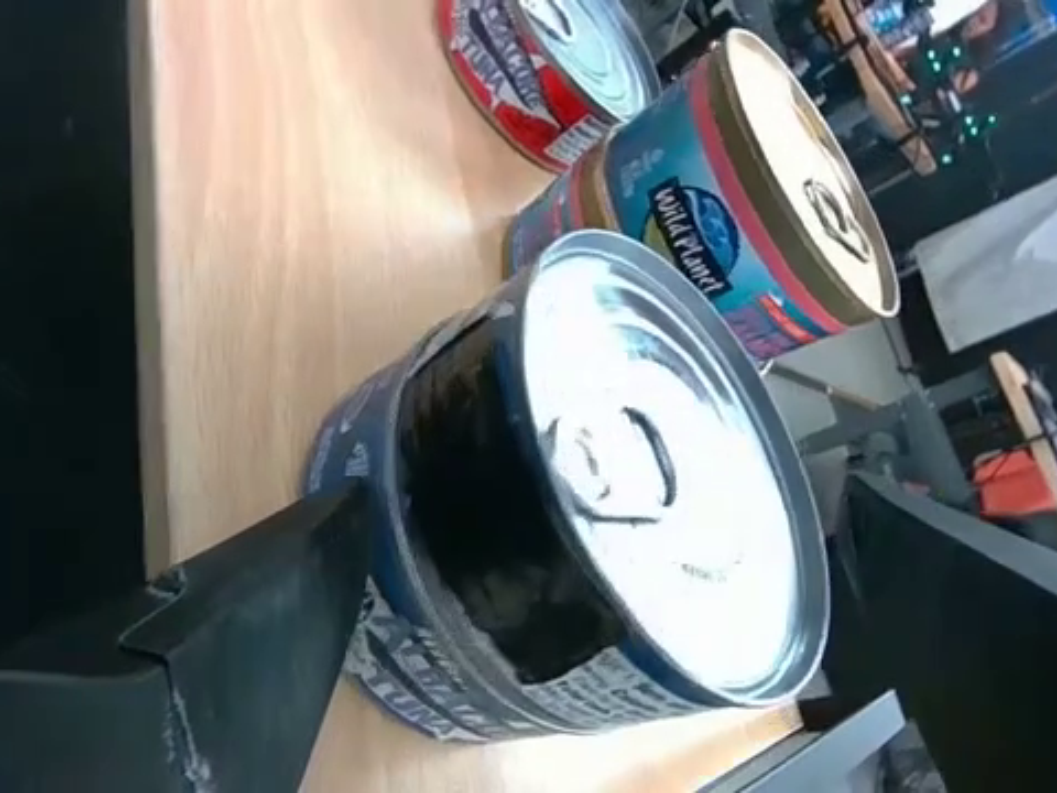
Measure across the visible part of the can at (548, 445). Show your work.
Real size ≈ 6.9 cm
Edge pixels: (511, 279), (612, 728)
Apparent size = √((612 - 511)² + (728 - 279)²) = 460 px
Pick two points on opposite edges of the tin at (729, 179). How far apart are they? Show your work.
Real size ≈ 7.4 cm
Edge pixels: (661, 98), (853, 324)
Apparent size = √((853 - 661)² + (324 - 98)²) = 297 px
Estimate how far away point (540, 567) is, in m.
0.095
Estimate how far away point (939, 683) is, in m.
0.085
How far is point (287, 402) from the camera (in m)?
0.143
